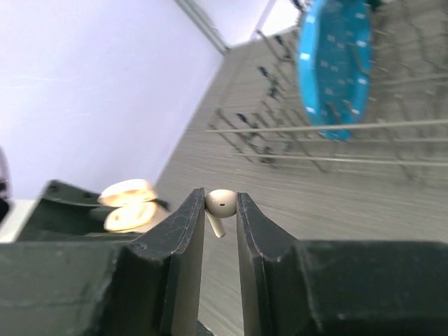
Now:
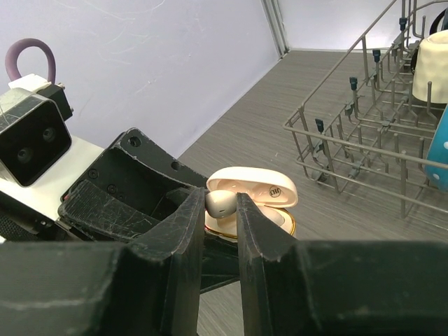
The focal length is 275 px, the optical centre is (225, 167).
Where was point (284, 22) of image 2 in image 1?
[214, 26]
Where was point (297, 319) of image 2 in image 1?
on the gripper
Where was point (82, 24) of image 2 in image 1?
[35, 98]
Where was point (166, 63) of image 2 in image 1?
[119, 102]
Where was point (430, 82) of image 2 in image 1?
hidden
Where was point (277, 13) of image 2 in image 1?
[205, 21]
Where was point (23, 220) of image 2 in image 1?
out of view
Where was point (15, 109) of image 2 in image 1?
out of view
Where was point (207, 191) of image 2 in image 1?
moved
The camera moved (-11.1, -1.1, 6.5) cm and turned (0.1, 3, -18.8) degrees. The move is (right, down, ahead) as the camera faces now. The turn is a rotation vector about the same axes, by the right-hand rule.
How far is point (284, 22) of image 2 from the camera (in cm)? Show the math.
Match in image 1: (214, 26)
Lens distortion: small
With the camera's turn undone = (214, 26) rotated by (-0.1, -3, 18.8) degrees = (246, 28)
Parallax in x = 246 − 284 = -38 px
Pixels from centre = 246 − 225 = 21 px
Depth = (focal length × move right − pixels from centre × move ahead) ÷ parallax = (275 × (-11.1) − 21 × 6.5) ÷ (-38) = (-3052.5 − 136.5) ÷ (-38) = -3189 ÷ (-38) = 83.9 cm
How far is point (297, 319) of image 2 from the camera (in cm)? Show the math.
Match in image 1: it moves with the camera, so can't triangulate
Estimated depth ≈ 3.7 cm
